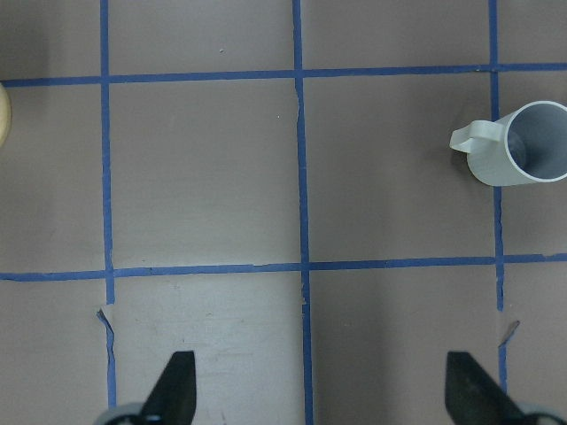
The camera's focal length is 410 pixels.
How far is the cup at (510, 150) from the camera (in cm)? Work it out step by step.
Real span ≈ 7.6 cm
Edge pixels: (507, 115), (513, 184)
Apparent span = √((513 - 507)² + (184 - 115)²) = 69 px
Distance = focal length · real span / apparent span = 410 · 7.6 / 69 = 45.2 cm
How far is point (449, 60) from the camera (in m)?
0.51
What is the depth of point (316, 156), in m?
0.51
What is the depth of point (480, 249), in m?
0.51
